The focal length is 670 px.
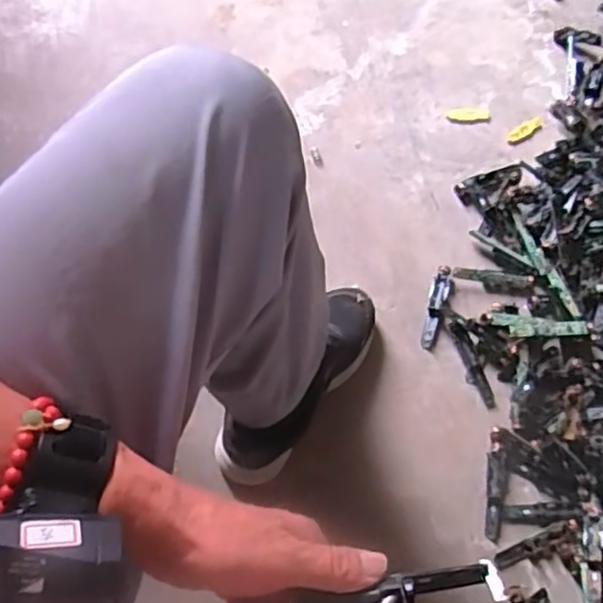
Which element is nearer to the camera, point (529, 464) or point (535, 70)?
point (529, 464)

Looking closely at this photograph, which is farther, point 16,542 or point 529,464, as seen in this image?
point 529,464

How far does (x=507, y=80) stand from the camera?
0.935m

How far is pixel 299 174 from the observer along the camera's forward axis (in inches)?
15.76

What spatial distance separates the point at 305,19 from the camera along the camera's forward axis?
0.951 m

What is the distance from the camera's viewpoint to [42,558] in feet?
0.905

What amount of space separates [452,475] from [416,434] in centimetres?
6.1

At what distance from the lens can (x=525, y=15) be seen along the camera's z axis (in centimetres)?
96.6

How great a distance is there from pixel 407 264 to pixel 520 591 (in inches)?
15.74

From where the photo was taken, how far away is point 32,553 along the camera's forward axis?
275 millimetres

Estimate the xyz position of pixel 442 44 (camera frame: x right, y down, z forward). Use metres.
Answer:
(0.201, -0.365, 0.957)

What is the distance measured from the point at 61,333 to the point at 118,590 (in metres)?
0.162

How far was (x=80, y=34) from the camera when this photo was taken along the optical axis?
92.5 cm

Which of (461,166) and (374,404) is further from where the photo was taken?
(461,166)

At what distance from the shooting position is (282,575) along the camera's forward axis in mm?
328

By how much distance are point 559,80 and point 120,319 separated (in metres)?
0.794

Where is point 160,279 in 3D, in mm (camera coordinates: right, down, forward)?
(-76, -12, 359)

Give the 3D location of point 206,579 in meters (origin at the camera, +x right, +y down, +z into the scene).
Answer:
(-0.047, 0.136, 0.325)

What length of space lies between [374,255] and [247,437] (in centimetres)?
30.9

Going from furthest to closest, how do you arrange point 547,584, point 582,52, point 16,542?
point 582,52 > point 547,584 > point 16,542

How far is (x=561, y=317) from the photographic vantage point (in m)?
0.825

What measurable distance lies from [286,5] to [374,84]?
0.581ft

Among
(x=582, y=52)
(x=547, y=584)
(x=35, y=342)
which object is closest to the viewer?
(x=35, y=342)
